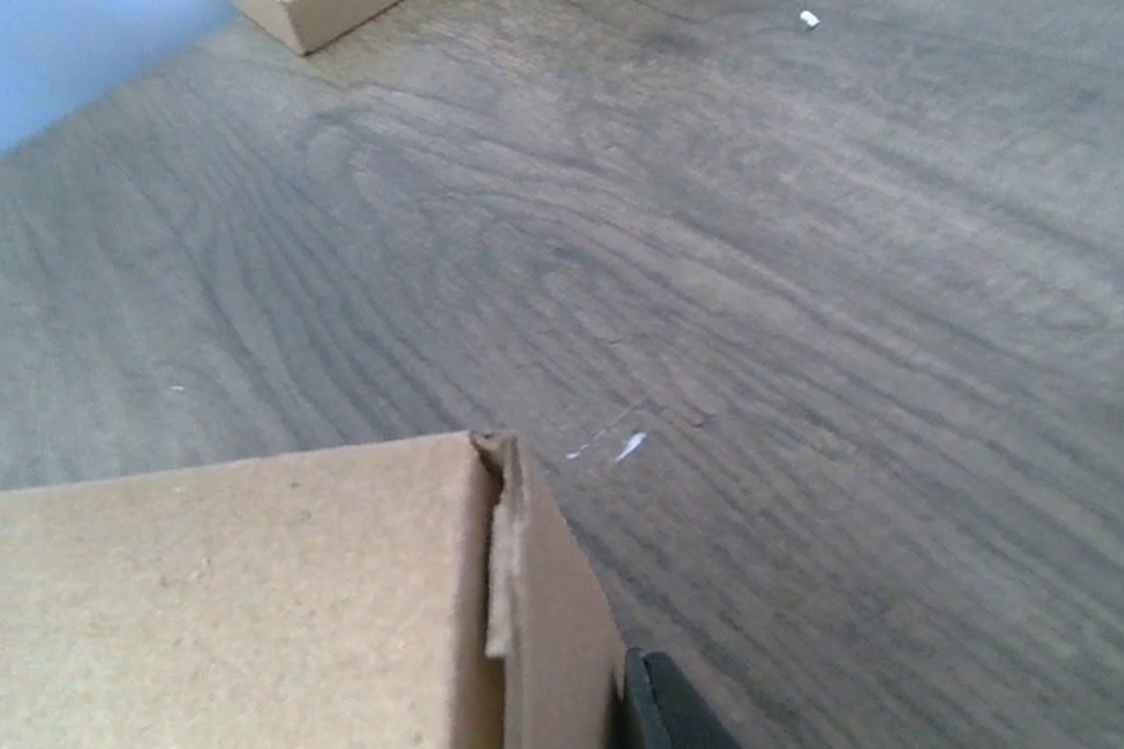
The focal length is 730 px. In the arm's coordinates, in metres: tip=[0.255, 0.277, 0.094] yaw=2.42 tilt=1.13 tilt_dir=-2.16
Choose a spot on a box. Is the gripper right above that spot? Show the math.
Box: pixel (231, 663)
Where the gripper would land: (575, 694)
Gap right in the image ≈ -0.014 m
Gap up in the image ≈ -0.012 m (as if seen from straight overhead; perspective puts the point's pixel above the landing spot)
Image right, in the arm's axes = (cos(yaw), sin(yaw)) = (cos(2.42), sin(2.42)) = (-0.751, 0.661)
Image up, in the arm's axes = (-sin(yaw), cos(yaw)) = (-0.661, -0.751)
Move = gap right · image right + gap up · image up = -0.014 · (-0.751, 0.661) + (-0.012) · (-0.661, -0.751) = (0.018, 0.000) m
Goal = tip + move = (0.255, 0.277) + (0.018, 0.000) = (0.273, 0.277) m
Distance to move = √(0.018² + 0.000²) = 0.018 m
Lined up (within 0.02 m)? 0.018 < 0.02, so yes
